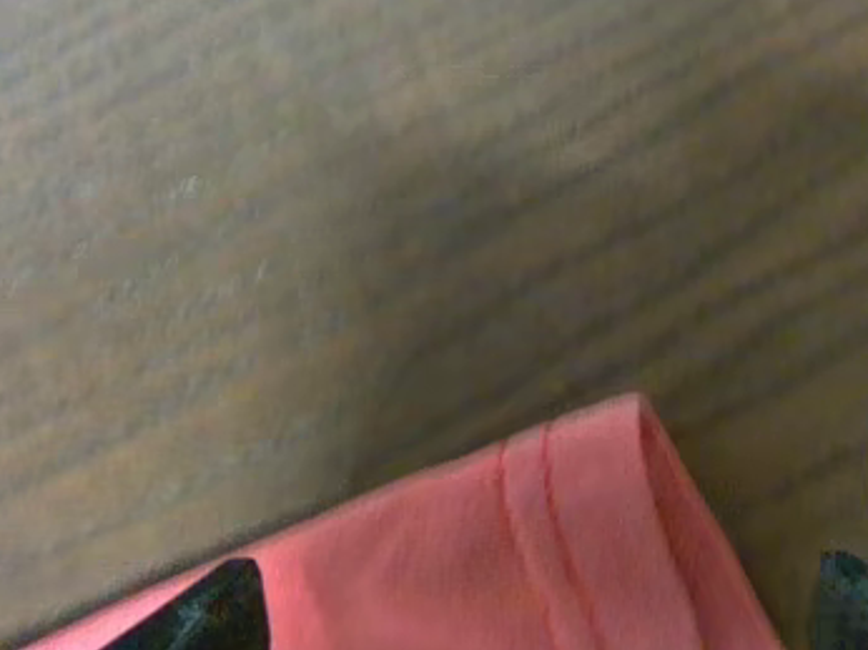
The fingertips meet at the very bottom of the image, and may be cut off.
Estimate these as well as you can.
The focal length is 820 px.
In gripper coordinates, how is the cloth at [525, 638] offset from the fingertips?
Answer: I'd say 0.1 cm to the left, 1.1 cm down and 0.9 cm forward.
